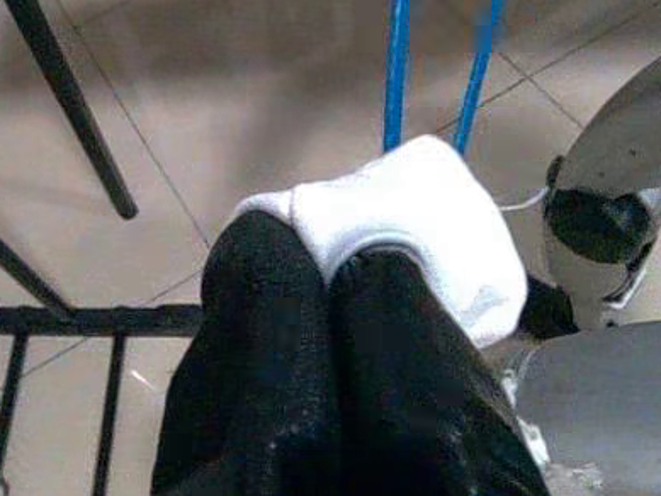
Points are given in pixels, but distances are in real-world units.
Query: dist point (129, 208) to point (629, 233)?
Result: 0.68 metres
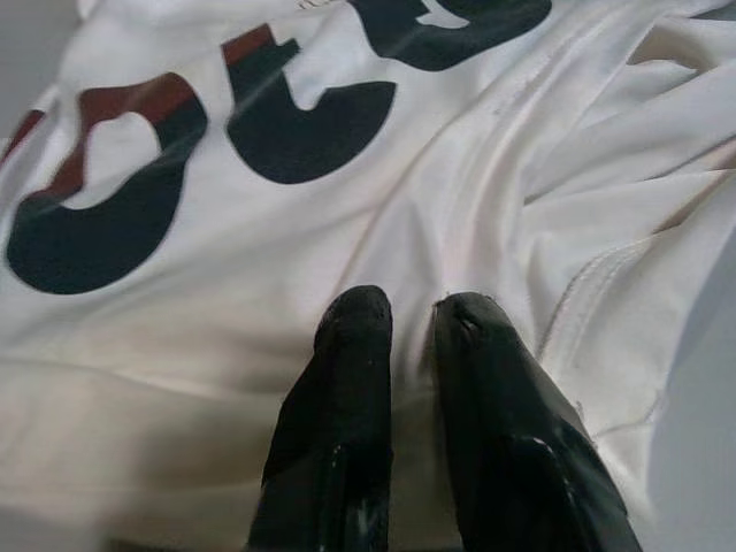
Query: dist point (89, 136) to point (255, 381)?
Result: 0.14 metres
